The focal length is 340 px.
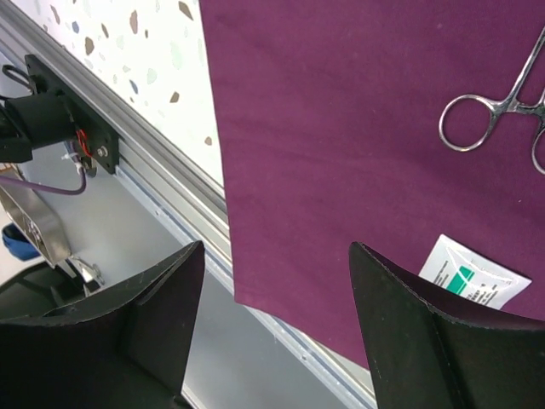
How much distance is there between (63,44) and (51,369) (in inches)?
18.09

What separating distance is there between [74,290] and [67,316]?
2.233m

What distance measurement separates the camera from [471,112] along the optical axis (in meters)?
0.159

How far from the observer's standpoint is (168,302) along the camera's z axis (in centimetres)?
10.0

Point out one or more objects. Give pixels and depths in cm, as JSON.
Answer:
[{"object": "green-and-white packet", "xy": [468, 277], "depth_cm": 19.4}]

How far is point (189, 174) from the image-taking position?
1.126 ft

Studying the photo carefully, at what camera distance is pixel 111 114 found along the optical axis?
391mm

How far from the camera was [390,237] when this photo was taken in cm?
21.8

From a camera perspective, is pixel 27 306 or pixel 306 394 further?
pixel 27 306

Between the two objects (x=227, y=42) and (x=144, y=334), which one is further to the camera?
(x=227, y=42)

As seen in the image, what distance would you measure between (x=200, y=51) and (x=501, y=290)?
0.856 ft

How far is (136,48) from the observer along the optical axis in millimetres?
306

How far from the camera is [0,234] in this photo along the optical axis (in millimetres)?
1896

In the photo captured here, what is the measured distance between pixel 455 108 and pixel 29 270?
241.8cm

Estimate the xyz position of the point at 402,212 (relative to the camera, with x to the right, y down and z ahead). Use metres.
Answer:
(0.075, 0.002, 0.205)

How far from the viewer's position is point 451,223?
18.9 cm

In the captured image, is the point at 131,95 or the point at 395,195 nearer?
the point at 395,195

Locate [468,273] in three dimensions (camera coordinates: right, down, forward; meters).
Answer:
(0.110, 0.037, 0.193)
